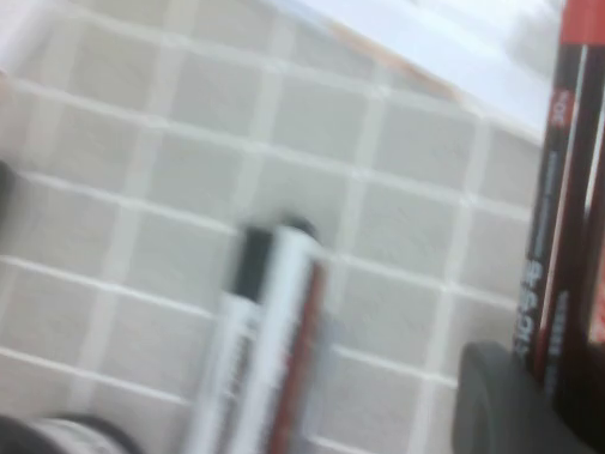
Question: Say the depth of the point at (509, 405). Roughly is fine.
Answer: ~81 millimetres

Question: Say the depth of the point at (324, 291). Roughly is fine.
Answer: ~304 millimetres

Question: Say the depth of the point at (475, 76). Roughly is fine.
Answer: ~313 millimetres

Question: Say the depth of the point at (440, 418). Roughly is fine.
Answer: ~291 millimetres

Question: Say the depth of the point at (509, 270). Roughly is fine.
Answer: ~300 millimetres

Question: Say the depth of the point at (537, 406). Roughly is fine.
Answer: ~82 millimetres

